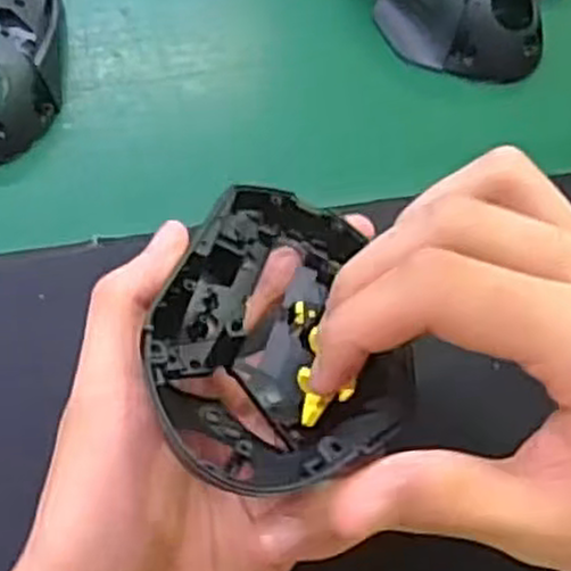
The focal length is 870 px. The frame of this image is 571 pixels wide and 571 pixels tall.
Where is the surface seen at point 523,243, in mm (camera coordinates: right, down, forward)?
(60, -10, 227)

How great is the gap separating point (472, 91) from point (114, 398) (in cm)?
27.8

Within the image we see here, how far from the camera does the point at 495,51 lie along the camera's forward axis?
432mm

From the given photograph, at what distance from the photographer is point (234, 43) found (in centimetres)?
43.7

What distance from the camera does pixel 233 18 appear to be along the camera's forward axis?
44.8 centimetres

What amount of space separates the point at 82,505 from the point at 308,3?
0.314m

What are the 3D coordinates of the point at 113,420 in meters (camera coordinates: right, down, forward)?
(-0.047, 0.037, 0.232)

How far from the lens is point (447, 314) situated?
0.215m

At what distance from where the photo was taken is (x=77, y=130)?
0.404 meters

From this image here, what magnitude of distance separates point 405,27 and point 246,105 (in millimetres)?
91

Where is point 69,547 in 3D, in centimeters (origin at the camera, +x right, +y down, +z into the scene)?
(-5.7, 6.9, 22.2)

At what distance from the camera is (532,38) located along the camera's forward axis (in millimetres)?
433

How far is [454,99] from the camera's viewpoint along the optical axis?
1.434 feet

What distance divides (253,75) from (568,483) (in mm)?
270

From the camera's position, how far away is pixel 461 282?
21.5 centimetres

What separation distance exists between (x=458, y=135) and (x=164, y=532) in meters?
0.265

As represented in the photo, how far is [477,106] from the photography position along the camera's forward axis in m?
0.440
